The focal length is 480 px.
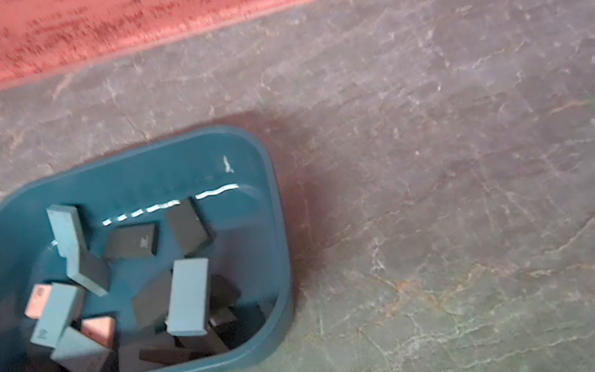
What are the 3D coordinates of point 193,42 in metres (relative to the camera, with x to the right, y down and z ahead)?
(-0.116, -0.147, 0.507)

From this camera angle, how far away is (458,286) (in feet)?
1.10

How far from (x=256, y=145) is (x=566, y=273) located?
8.41 inches

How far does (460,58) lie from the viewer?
0.42 m

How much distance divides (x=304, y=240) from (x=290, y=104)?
12.8 cm

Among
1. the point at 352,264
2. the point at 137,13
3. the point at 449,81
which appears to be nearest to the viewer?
the point at 352,264

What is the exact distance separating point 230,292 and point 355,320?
0.09m

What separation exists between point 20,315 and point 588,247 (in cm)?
41.9

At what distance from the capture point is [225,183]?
1.300 feet

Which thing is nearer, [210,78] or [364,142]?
[364,142]

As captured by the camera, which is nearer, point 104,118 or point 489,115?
point 489,115

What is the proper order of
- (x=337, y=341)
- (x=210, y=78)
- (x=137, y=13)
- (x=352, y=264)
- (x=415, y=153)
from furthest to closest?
1. (x=137, y=13)
2. (x=210, y=78)
3. (x=415, y=153)
4. (x=352, y=264)
5. (x=337, y=341)

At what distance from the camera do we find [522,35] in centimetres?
42.1

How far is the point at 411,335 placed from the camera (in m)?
0.33

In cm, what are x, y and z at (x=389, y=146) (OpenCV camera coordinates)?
(7.2, -3.1, 39.6)

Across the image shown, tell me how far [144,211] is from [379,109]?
218 millimetres

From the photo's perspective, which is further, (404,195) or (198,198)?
(198,198)

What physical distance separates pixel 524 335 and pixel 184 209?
25.4cm

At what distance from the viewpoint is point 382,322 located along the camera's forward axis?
33.2cm

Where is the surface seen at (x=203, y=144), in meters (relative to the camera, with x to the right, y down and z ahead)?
(-0.075, -0.031, 0.363)

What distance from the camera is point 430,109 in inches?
15.94

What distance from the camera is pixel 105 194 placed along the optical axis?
38.7cm

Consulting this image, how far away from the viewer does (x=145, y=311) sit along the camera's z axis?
34.0 cm
